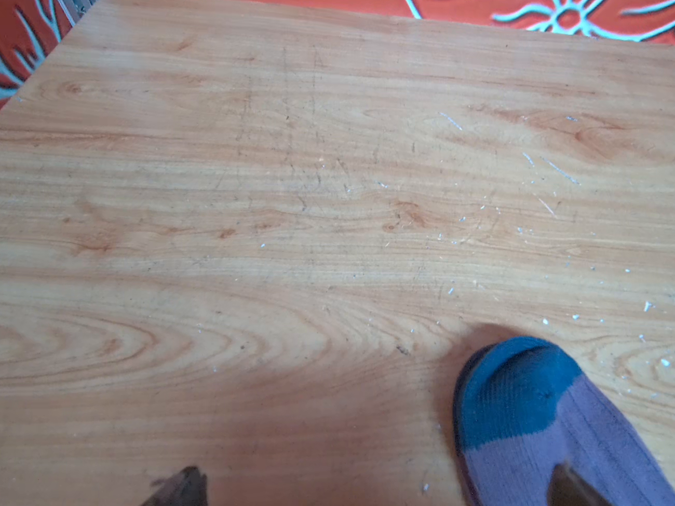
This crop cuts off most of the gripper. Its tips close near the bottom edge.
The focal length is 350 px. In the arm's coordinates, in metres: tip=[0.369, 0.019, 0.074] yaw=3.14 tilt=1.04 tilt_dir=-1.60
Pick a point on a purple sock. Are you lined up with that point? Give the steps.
Purple sock: pixel (536, 418)
Going straight down, the gripper lands at: (361, 500)
Gap right in the image ≈ 0.074 m
Gap up in the image ≈ 0.027 m
Image right, in the arm's axes = (cos(yaw), sin(yaw)) = (cos(3.14), sin(3.14)) = (-1.000, 0.002)
Image up, in the arm's axes = (-sin(yaw), cos(yaw)) = (-0.002, -1.000)
Move = gap right * image right + gap up * image up = 0.074 * (-1.000, 0.002) + 0.027 * (-0.002, -1.000) = (-0.074, -0.027) m
Target = tip + move = (0.369, 0.019) + (-0.074, -0.027) = (0.295, -0.008) m
Length of the move = sqrt((-0.074)^2 + (-0.027)^2) = 0.079 m
Lined up (within 0.02 m)? 0.079 >= 0.02, so no
